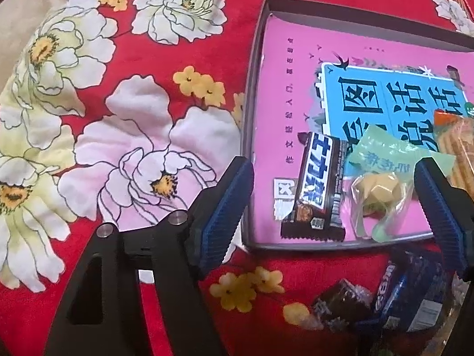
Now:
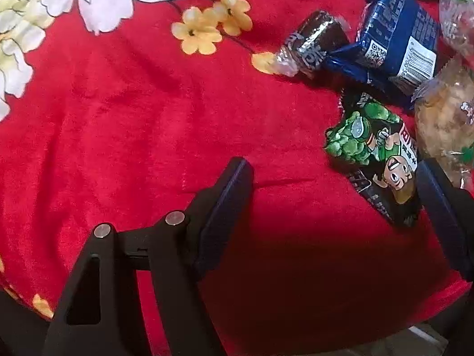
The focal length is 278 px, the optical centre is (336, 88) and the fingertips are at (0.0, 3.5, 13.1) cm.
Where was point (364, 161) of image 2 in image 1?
out of view
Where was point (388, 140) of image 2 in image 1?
out of view
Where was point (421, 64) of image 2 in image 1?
[427, 318]
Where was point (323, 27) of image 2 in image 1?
[348, 301]
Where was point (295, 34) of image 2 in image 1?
[323, 305]
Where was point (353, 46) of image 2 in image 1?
[372, 321]
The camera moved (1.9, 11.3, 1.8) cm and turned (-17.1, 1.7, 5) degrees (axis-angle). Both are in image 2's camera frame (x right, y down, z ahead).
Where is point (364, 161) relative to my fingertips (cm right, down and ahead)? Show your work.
Match in image 1: out of view, so can't triangulate
Depth ≈ 12.1 cm
Right of the camera = (x − centre x) × depth ÷ focal length = (364 − 336) × 12.1 ÷ 278 = 1.2 cm
Down from the camera = (y − centre y) × depth ÷ focal length = (161 − 88) × 12.1 ÷ 278 = 3.2 cm
From the fingertips = (right, down, depth) − fingertips = (1.2, 3.2, 12.1) − (0.0, 3.5, 13.1) = (1.2, -0.3, -1.0) cm
Would closing now pinch that exact spot? yes
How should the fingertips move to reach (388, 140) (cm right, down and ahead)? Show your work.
Match in image 1: out of view, so can't triangulate
Depth ≈ 12.4 cm
Right of the camera = (x − centre x) × depth ÷ focal length = (388 − 336) × 12.4 ÷ 278 = 2.3 cm
Down from the camera = (y − centre y) × depth ÷ focal length = (140 − 88) × 12.4 ÷ 278 = 2.3 cm
From the fingertips = (right, down, depth) − fingertips = (2.3, 2.3, 12.4) − (0.0, 3.5, 13.1) = (2.3, -1.2, -0.7) cm
Would closing now pinch that exact spot? maybe
